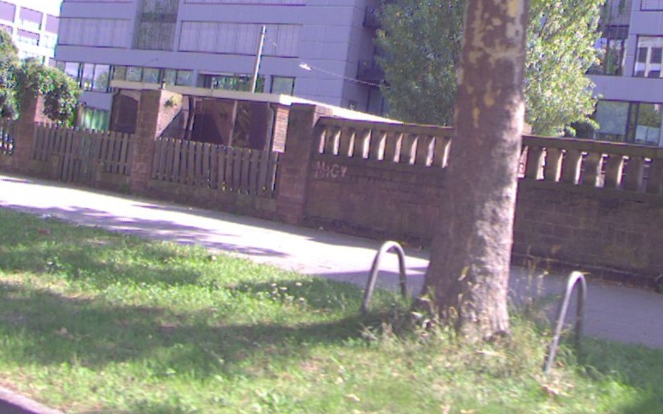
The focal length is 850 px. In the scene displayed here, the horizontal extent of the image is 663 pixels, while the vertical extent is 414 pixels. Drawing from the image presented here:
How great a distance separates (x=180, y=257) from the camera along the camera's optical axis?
36.2ft

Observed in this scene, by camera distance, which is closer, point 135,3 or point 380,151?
point 380,151

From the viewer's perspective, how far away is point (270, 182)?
18.9m

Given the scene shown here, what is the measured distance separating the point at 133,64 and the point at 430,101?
4920 cm

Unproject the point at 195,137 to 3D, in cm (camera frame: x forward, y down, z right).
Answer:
(2209, -173, -345)

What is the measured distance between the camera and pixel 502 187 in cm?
662

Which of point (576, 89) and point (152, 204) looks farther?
point (576, 89)

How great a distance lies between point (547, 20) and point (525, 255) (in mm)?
15899

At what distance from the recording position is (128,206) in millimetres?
18205

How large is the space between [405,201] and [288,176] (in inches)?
117

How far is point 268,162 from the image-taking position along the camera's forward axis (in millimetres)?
18995

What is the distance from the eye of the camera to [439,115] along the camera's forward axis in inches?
1105

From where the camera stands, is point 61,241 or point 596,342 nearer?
point 596,342

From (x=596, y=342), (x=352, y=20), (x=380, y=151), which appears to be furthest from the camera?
(x=352, y=20)

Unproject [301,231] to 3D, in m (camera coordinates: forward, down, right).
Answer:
(17.31, 0.47, -0.58)

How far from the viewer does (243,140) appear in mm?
21039

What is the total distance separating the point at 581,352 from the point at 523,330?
1.95 ft

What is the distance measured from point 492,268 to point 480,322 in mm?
417

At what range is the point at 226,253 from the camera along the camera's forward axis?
480 inches

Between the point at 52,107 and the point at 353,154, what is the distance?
33.8 ft

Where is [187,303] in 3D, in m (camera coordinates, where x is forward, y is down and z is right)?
(7.65, 0.81, -1.25)

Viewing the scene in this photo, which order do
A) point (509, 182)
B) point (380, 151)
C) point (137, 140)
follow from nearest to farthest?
point (509, 182) → point (380, 151) → point (137, 140)

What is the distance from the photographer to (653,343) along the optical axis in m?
8.84
